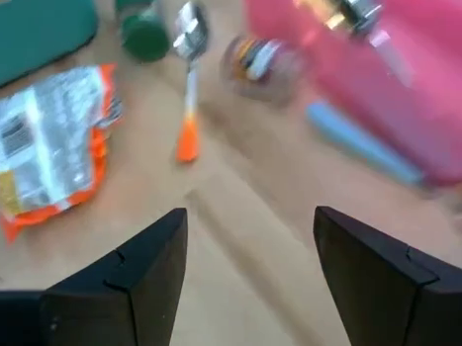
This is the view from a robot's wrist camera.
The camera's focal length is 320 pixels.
Could you estimate how far the packet is from the fingertips of the gripper, in centimetres? A rough figure will do. Don't use digits. Eighteen centimetres.
